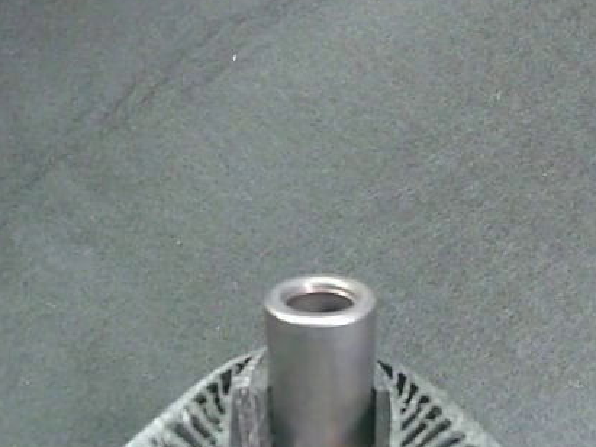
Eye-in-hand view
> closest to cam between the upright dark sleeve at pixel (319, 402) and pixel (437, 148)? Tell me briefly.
The upright dark sleeve at pixel (319, 402), by the look of it.
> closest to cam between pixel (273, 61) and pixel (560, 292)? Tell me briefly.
Pixel (560, 292), by the look of it.
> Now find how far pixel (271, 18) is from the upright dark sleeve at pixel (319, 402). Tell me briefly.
Somewhere around 0.181 m.
